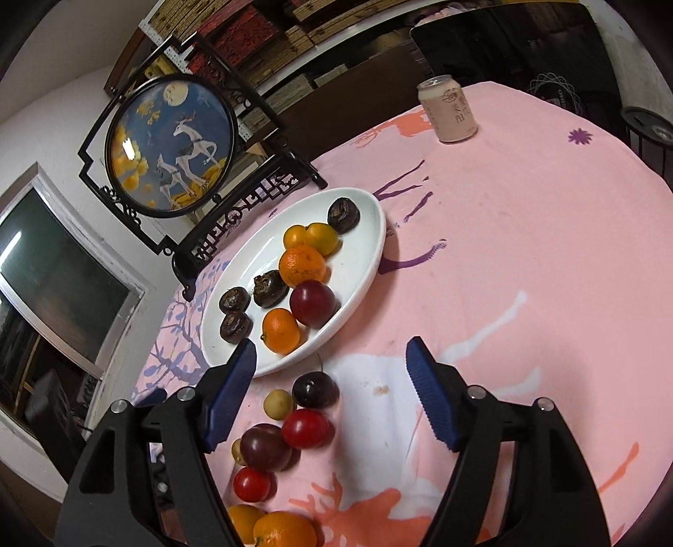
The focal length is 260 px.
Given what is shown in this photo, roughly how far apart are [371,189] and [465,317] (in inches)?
9.21

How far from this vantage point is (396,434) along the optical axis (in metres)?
0.133

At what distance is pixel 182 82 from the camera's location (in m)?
0.333

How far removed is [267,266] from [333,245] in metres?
0.125

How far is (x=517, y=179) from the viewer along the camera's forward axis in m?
0.190

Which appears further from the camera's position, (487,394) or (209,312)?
(209,312)

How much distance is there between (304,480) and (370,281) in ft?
0.527

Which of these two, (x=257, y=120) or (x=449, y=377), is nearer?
(x=449, y=377)

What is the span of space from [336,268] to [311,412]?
0.479ft

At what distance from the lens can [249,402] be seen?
220 mm

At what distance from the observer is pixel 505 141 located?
233 millimetres

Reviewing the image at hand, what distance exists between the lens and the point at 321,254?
10.87 inches

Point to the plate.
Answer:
(370,236)

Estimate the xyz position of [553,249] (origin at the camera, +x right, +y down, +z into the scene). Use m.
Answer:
(0.157, -0.018, 0.134)

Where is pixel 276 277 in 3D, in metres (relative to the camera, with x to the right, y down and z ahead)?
(-0.061, 0.003, 0.275)

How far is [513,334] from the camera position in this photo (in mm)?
126

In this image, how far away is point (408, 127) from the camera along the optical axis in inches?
16.38

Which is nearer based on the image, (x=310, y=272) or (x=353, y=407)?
(x=353, y=407)
